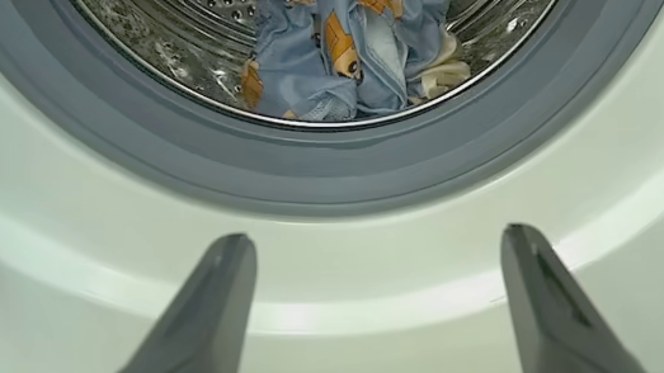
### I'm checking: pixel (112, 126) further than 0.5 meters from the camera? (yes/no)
no

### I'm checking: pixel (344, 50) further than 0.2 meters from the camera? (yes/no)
yes

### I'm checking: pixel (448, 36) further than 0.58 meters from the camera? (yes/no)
no

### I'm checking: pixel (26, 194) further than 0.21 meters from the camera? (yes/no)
yes

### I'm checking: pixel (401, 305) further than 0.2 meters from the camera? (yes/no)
yes

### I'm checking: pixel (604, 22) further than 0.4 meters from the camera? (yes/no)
no

